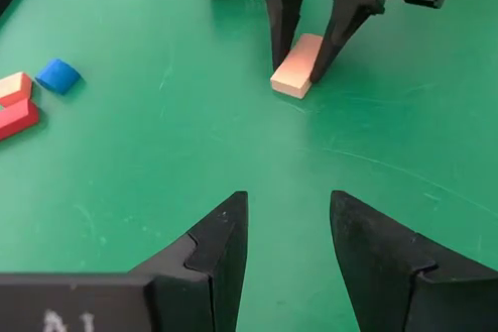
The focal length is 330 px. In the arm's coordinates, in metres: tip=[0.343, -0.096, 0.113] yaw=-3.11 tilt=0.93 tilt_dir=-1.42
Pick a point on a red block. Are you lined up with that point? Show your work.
Red block: pixel (8, 121)
Where the gripper would land if it went straight down: (305, 282)
Error right in the image ≈ -0.277 m
Error up in the image ≈ 0.155 m
Image right, in the arm's axes = (cos(yaw), sin(yaw)) = (cos(-3.11), sin(-3.11)) = (-1.000, -0.032)
Image up, in the arm's axes = (-sin(yaw), cos(yaw)) = (0.032, -1.000)
Move = error right * image right + error up * image up = -0.277 * (-1.000, -0.032) + 0.155 * (0.032, -1.000) = (0.282, -0.146) m
Target = tip + move = (0.343, -0.096) + (0.282, -0.146) = (0.625, -0.242) m
Distance to move = sqrt(0.282^2 + (-0.146)^2) = 0.318 m
Lined up (within 0.02 m)? 0.318 >= 0.02, so no
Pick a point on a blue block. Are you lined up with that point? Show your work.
Blue block: pixel (57, 78)
Where the gripper would land if it went straight down: (305, 282)
Error right in the image ≈ -0.238 m
Error up in the image ≈ 0.204 m
Image right, in the arm's axes = (cos(yaw), sin(yaw)) = (cos(-3.11), sin(-3.11)) = (-1.000, -0.032)
Image up, in the arm's axes = (-sin(yaw), cos(yaw)) = (0.032, -1.000)
Move = error right * image right + error up * image up = -0.238 * (-1.000, -0.032) + 0.204 * (0.032, -1.000) = (0.245, -0.196) m
Target = tip + move = (0.343, -0.096) + (0.245, -0.196) = (0.588, -0.292) m
Distance to move = sqrt(0.245^2 + (-0.196)^2) = 0.314 m
Lined up (within 0.02 m)? 0.314 >= 0.02, so no
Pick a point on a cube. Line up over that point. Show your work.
Cube: pixel (15, 85)
Where the gripper would land if it went straight down: (305, 282)
Error right in the image ≈ -0.289 m
Error up in the image ≈ 0.203 m
Image right, in the arm's axes = (cos(yaw), sin(yaw)) = (cos(-3.11), sin(-3.11)) = (-1.000, -0.032)
Image up, in the arm's axes = (-sin(yaw), cos(yaw)) = (0.032, -1.000)
Move = error right * image right + error up * image up = -0.289 * (-1.000, -0.032) + 0.203 * (0.032, -1.000) = (0.295, -0.194) m
Target = tip + move = (0.343, -0.096) + (0.295, -0.194) = (0.638, -0.290) m
Distance to move = sqrt(0.295^2 + (-0.194)^2) = 0.353 m
Lined up already (within 0.02 m)? 0.353 >= 0.02, so no
